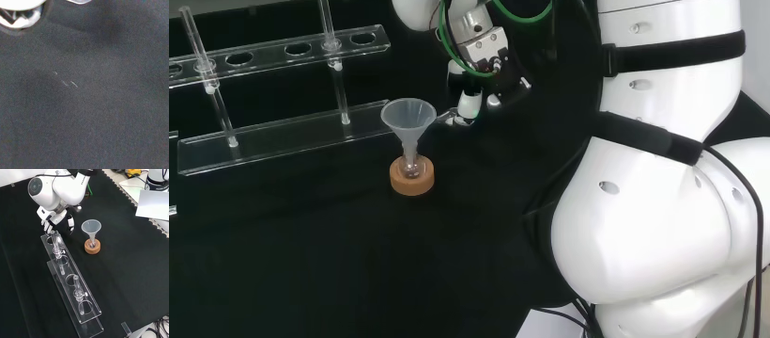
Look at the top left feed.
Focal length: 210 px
What's the depth to the weighing funnel located at (x=64, y=82)?
Answer:
It's about 148 millimeters away.
What's the z-distance of the spot at (x=48, y=40) from the camera?
Answer:
Somewhere near 157 millimeters.
Where along the depth axis is the spot at (x=131, y=137), counting from the camera?
Answer:
Depth: 144 millimeters.
From this vantage point, how far off is the spot at (x=122, y=40)?
Answer:
Roughly 170 millimeters.
